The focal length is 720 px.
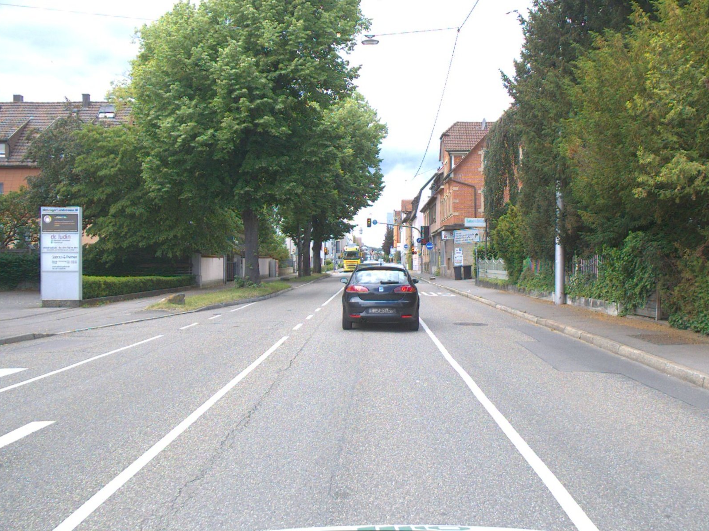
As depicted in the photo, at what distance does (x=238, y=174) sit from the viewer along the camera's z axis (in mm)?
34483

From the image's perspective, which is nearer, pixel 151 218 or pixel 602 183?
pixel 602 183

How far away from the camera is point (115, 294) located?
2772 centimetres

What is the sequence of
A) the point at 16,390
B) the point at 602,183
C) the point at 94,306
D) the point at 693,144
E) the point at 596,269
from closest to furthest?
the point at 16,390 < the point at 693,144 < the point at 602,183 < the point at 596,269 < the point at 94,306

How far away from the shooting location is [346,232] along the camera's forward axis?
74.7 meters

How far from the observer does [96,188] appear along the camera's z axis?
37411 mm

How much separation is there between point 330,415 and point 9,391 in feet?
16.1

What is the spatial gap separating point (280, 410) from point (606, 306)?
44.4ft

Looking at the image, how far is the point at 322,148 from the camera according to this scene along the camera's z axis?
33453 mm

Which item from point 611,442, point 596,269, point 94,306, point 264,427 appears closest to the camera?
point 611,442

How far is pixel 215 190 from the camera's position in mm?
32686

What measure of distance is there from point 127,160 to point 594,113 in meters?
29.1

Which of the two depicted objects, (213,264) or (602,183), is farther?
(213,264)

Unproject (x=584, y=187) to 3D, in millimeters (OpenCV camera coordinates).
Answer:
(4535, -1468, 13984)

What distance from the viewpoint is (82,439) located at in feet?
21.9

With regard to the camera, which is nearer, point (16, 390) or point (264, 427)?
point (264, 427)

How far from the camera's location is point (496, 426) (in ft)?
22.1

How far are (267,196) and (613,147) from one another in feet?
79.7

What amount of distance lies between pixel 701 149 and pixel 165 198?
85.3 ft

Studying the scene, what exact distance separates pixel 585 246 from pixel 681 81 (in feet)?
34.9

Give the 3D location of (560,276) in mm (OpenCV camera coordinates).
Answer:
(6543, 339, 22562)

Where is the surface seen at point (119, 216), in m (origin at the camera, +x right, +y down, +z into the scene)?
(-12.20, -2.45, 37.60)

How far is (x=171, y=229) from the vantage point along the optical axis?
128 ft
